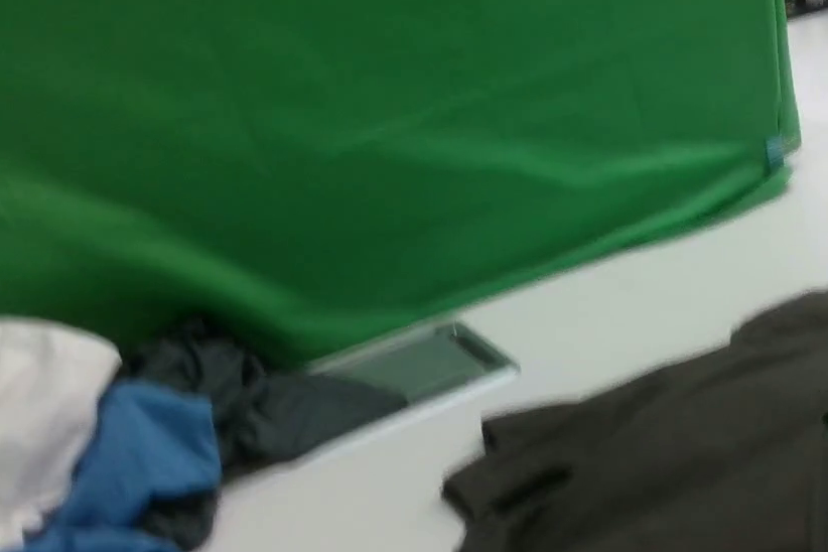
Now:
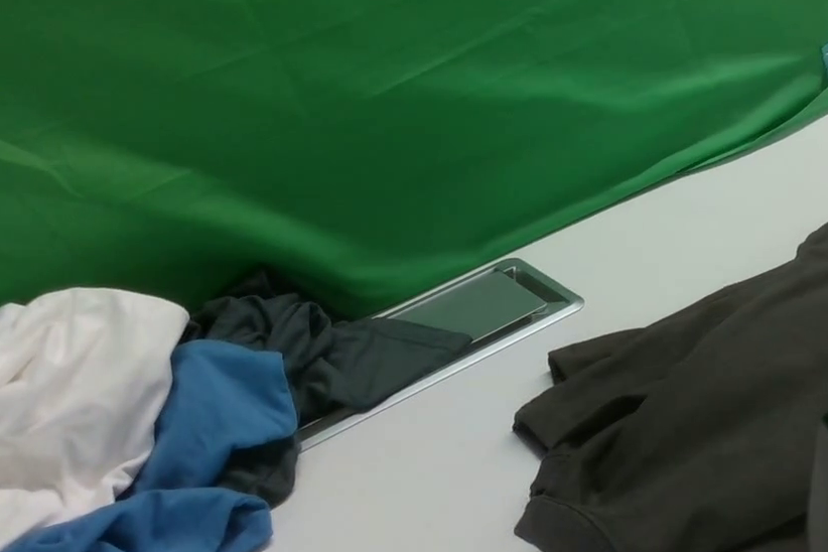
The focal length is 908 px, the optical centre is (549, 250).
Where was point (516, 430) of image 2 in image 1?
[442, 493]
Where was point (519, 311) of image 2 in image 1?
[455, 373]
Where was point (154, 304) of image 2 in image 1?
[86, 344]
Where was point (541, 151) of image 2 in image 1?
[490, 218]
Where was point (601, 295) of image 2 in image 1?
[539, 362]
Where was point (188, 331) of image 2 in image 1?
[118, 373]
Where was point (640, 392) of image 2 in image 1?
[570, 464]
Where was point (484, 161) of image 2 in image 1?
[433, 223]
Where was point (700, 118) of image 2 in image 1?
[647, 198]
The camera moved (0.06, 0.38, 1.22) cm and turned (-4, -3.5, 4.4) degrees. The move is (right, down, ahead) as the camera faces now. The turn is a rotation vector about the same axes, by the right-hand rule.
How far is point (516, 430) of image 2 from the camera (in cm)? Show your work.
Match in image 1: (442, 493)
Lens distortion: small
Corrected for the turn = (442, 493) rotated by (4, 3.5, -4.4) degrees = (515, 430)
Parallax in x = 515 - 516 = -1 px, too small to triangulate
Depth by eye ≈ 54.4 cm
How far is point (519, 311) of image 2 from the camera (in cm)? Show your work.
Match in image 1: (455, 373)
Lens distortion: small
Corrected for the turn = (455, 373) rotated by (4, 3.5, -4.4) degrees = (518, 313)
Parallax in y = 313 - 311 = 2 px, too small to triangulate
Depth by eye ≈ 67.2 cm
